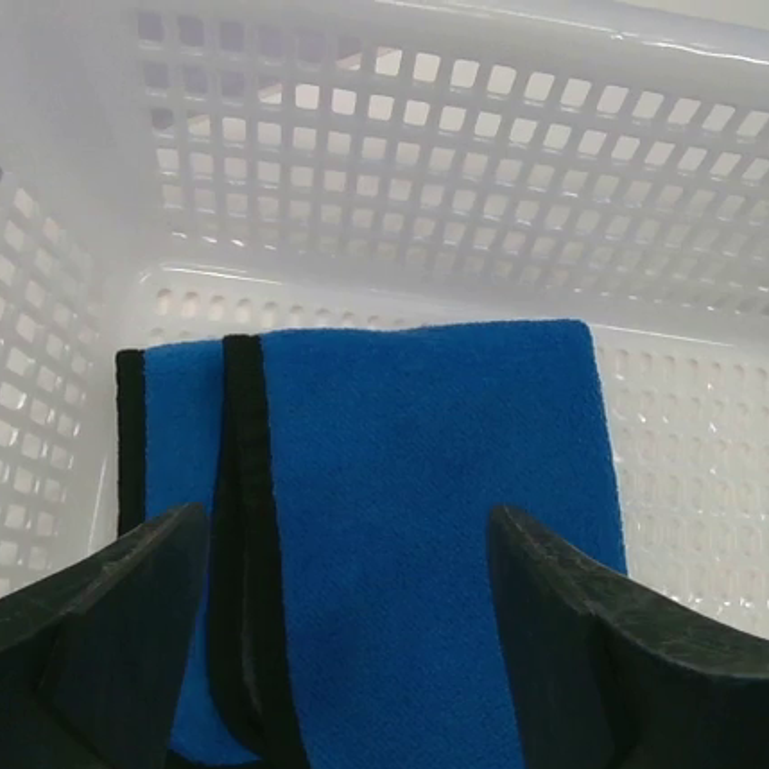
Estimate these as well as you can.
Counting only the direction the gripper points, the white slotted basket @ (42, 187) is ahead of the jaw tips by 9.4 cm.
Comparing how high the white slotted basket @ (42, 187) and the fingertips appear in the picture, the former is higher.
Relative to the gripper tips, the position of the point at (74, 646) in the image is lower.
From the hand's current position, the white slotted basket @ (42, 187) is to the left.
